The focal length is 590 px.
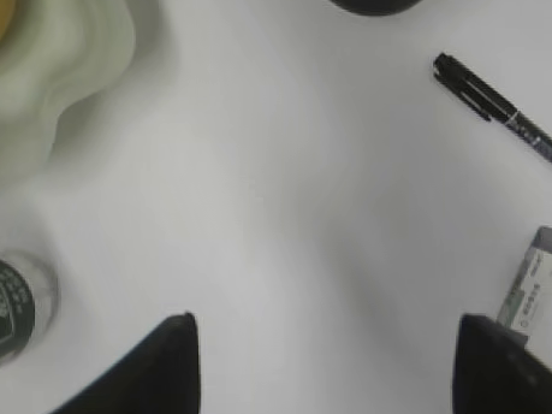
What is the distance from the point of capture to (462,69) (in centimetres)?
29.5

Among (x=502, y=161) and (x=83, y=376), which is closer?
(x=502, y=161)

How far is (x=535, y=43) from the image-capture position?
299 millimetres

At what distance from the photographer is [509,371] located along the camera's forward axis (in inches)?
3.61

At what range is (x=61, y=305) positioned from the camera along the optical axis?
1.069ft

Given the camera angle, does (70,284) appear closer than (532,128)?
No

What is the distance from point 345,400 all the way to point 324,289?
6.1 centimetres

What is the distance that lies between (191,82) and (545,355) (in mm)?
237

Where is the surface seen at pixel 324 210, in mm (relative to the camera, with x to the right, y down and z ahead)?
(26, 2, 313)

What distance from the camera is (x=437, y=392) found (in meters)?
0.316

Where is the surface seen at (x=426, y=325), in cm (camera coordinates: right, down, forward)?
(8.0, 6.3, 31.4)

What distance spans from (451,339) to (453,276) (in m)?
0.034

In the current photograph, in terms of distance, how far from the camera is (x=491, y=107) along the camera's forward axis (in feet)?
0.974

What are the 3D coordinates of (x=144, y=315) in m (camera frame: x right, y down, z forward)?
(-0.070, 0.058, 0.324)

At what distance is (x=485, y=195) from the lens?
0.307m

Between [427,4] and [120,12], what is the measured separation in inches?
5.99

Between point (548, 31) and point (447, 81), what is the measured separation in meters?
0.059

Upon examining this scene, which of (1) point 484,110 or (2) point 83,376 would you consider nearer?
(1) point 484,110

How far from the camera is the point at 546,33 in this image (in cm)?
29.9

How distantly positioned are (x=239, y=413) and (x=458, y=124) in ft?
0.635

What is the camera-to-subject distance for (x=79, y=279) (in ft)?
1.066
